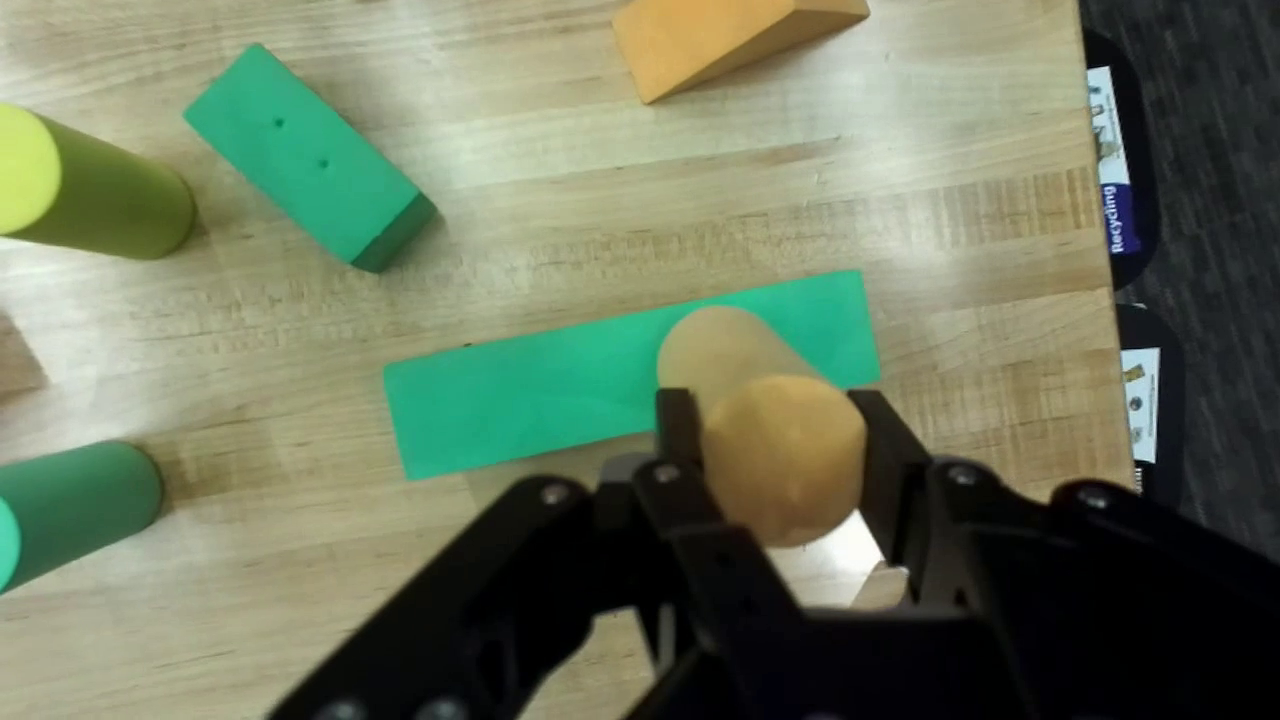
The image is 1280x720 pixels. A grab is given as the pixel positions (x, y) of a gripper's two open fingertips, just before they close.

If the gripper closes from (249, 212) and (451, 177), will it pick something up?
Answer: Yes

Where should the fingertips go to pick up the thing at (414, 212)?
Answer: [[275, 231], [383, 116]]

